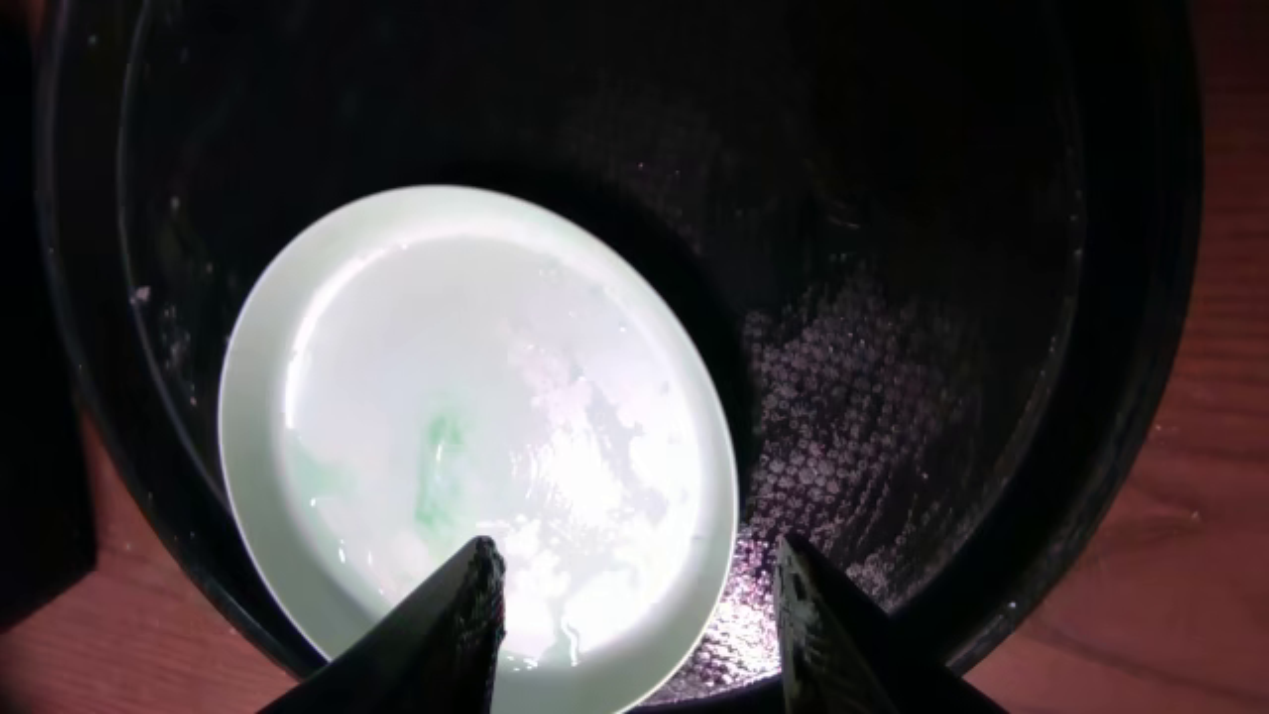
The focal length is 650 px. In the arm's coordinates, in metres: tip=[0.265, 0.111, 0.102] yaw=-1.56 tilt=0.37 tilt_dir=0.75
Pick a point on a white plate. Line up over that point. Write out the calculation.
White plate: at (468, 395)
Going straight down, the gripper lands at: (716, 420)
Offset right in the image: about -0.085 m
Offset up in the image: about 0.001 m
Image right, in the arm's axes = (cos(yaw), sin(yaw)) = (cos(-1.56), sin(-1.56)) = (0.011, -1.000)
Image up, in the arm's axes = (-sin(yaw), cos(yaw)) = (1.000, 0.011)
Move = offset right * image right + offset up * image up = -0.085 * (0.011, -1.000) + 0.001 * (1.000, 0.011) = (0.000, 0.085) m
New position = tip + move = (0.265, 0.111) + (0.000, 0.085) = (0.265, 0.196) m
Length of the move = sqrt(0.000^2 + 0.085^2) = 0.085 m
Lined up already (within 0.02 m)? 0.085 >= 0.02, so no
